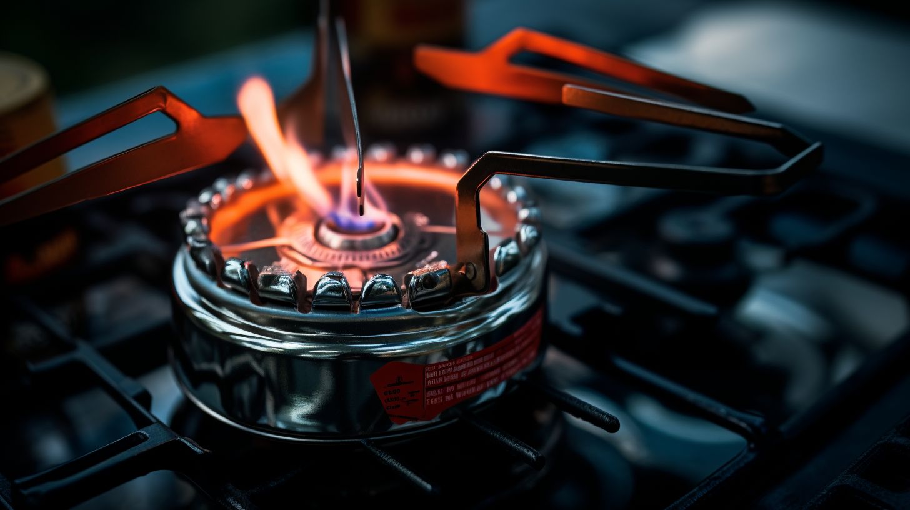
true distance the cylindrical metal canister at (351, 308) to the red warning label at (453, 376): 4 centimeters.
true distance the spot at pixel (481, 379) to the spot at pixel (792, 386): 15 centimeters.
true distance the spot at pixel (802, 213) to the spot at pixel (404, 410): 26 centimeters.
